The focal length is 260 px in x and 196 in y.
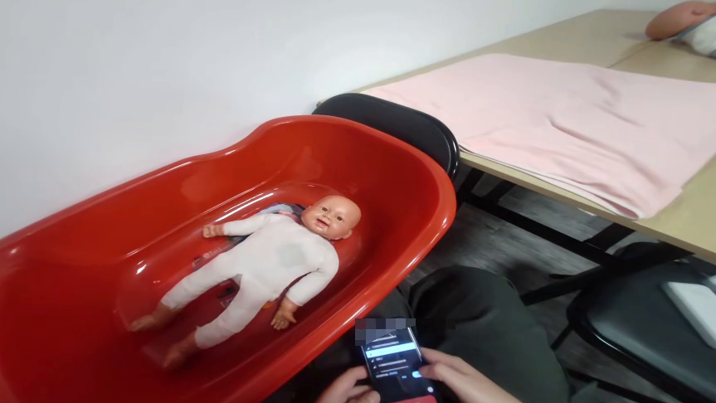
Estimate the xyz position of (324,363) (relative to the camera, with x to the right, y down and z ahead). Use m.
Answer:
(-0.053, 0.329, 0.402)

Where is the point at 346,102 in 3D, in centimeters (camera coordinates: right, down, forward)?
(-2.8, -29.3, 58.8)

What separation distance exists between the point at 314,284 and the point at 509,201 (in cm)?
129.3

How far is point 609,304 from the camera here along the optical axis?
640mm

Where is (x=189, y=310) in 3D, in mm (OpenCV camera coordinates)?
(-322, 279, 468)

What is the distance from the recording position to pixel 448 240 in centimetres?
118.8

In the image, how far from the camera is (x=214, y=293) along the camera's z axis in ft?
1.615

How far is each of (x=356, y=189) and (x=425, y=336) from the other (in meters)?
0.379

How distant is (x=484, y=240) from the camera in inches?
49.01

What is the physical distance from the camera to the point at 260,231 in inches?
20.36

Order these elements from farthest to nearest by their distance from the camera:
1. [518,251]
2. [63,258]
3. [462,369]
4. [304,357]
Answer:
[518,251] > [63,258] > [462,369] > [304,357]

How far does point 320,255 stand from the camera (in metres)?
0.499

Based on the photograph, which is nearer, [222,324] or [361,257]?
[222,324]

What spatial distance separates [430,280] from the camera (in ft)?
2.016

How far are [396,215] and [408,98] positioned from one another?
0.381m

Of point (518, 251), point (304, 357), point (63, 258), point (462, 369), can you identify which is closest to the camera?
point (304, 357)

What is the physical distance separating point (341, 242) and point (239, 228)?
0.741ft

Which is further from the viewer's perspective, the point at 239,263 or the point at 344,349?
the point at 239,263

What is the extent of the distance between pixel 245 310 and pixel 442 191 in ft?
1.386

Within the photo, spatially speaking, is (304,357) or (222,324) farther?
(222,324)

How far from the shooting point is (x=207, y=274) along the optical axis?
1.512 feet

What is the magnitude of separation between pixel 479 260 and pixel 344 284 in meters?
0.826

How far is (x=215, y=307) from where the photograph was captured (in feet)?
1.593
